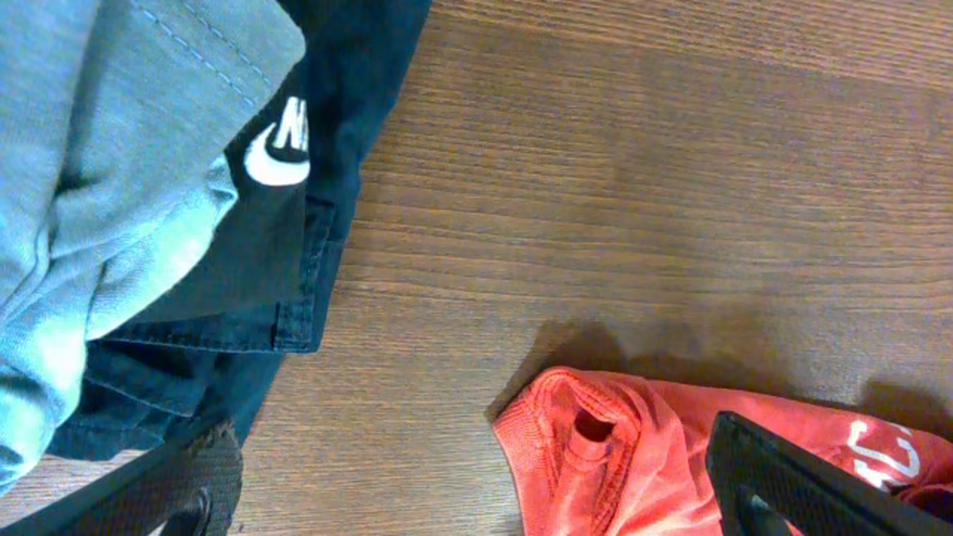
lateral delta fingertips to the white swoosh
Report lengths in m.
left: 0.054

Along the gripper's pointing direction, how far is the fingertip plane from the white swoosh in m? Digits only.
0.057

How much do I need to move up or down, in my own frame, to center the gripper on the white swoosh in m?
up: 0.039

